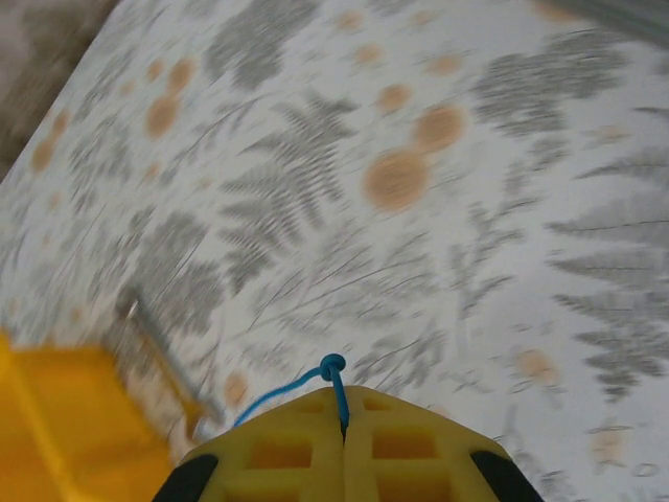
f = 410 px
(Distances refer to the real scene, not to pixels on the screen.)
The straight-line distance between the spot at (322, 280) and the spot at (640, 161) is 18cm.
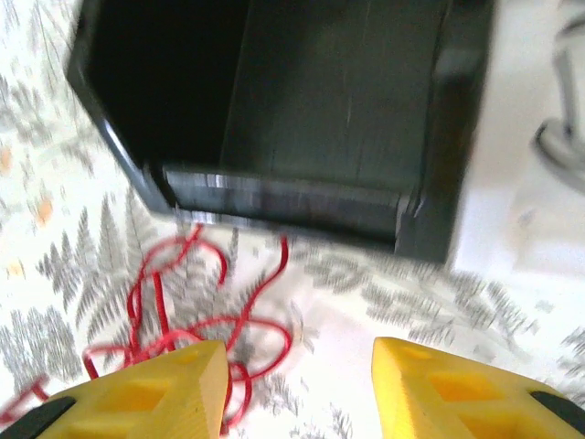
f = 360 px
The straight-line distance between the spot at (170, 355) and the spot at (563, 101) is 15cm.
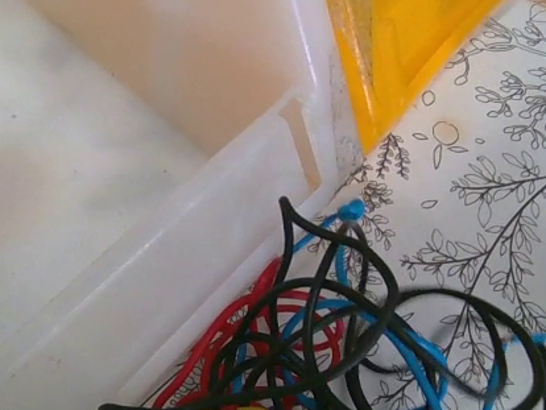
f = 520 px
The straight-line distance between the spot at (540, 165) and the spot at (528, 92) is 3cm.
